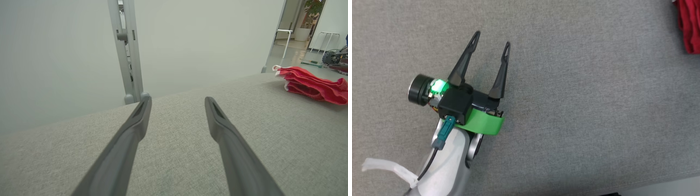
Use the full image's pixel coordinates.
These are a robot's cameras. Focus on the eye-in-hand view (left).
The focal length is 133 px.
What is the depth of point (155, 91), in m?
0.638
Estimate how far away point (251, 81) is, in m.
0.417
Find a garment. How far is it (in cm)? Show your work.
Position in the image: (310, 83)
Edge pixels: (307, 96), (313, 74)
Apparent size = sqrt((313 - 307)**2 + (96 - 74)**2) = 23 px
Actual size ~ 5.2 cm
Depth = focal length * actual size / apparent size = 133 * 5.2 / 23 = 30.1 cm
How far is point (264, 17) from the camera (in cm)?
75.3
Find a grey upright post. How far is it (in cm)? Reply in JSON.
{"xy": [134, 54], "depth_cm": 52.7}
